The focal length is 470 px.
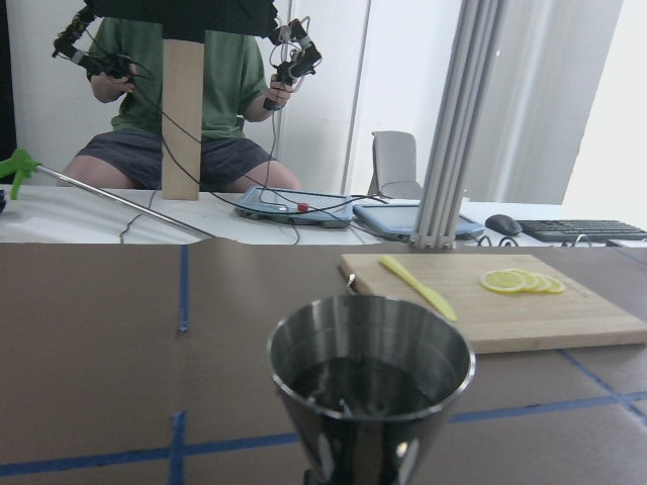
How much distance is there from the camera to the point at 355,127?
2.719m

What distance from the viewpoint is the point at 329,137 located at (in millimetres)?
2708

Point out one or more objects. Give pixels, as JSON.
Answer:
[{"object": "wine", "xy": [364, 388]}]

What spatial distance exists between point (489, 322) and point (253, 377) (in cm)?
27.5

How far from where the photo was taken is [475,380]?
448 millimetres

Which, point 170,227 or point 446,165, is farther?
point 170,227

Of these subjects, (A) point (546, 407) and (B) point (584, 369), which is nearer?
(A) point (546, 407)

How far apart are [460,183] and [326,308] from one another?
0.589 meters

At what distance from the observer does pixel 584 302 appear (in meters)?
0.609

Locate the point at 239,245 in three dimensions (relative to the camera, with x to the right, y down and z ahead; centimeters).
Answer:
(-12.7, 0.1, 70.4)

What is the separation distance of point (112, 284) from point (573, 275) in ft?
2.216

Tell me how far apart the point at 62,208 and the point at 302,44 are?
2.387 ft

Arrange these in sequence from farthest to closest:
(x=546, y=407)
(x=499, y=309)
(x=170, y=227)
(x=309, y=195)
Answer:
(x=309, y=195) > (x=170, y=227) > (x=499, y=309) > (x=546, y=407)

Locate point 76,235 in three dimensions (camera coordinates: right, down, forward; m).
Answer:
(-0.498, -0.017, 0.943)

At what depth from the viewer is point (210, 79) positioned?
5.148 feet

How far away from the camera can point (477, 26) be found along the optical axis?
0.659m

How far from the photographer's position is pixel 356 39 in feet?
8.362

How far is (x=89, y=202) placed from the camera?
3.765ft
